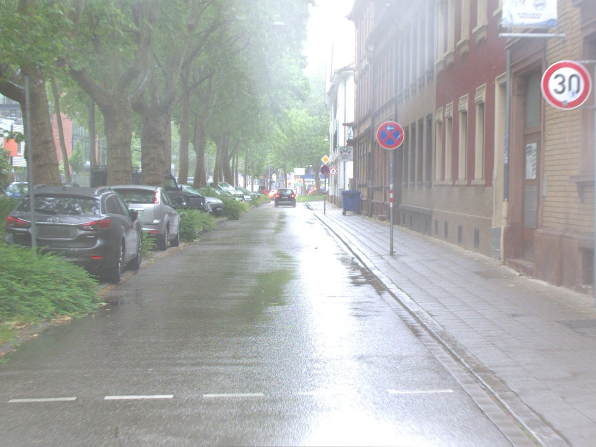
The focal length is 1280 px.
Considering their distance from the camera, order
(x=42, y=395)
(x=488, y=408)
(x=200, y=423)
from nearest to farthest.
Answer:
(x=200, y=423), (x=488, y=408), (x=42, y=395)

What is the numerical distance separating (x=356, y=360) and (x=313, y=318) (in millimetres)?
3842

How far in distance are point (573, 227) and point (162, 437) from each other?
11.4 meters

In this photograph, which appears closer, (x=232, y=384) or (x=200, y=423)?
(x=200, y=423)

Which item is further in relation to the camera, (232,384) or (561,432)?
(232,384)

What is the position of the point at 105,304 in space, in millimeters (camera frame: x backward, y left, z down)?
(-16975, 2552, 1063)

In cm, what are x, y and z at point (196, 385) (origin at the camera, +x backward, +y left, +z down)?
(-1045, 83, 132)

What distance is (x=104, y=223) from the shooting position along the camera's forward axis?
19328 millimetres

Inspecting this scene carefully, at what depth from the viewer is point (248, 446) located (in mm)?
7992

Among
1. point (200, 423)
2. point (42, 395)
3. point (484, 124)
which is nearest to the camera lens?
point (200, 423)

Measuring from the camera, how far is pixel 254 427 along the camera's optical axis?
8733 mm

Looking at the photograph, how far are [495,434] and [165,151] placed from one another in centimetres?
3663

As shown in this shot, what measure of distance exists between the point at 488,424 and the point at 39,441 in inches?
118

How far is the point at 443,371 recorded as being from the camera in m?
11.3

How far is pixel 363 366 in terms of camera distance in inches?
459

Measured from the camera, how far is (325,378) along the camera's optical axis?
10.9 metres

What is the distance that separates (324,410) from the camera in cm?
929

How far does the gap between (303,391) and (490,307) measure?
22.3 ft

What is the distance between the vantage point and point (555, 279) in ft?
62.8

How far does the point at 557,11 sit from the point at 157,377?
32.7ft

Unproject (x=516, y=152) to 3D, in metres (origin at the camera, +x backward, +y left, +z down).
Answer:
(-24.71, -4.23, -1.36)

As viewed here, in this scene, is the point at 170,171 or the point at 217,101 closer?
the point at 170,171

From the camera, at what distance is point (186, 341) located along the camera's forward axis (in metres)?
13.3
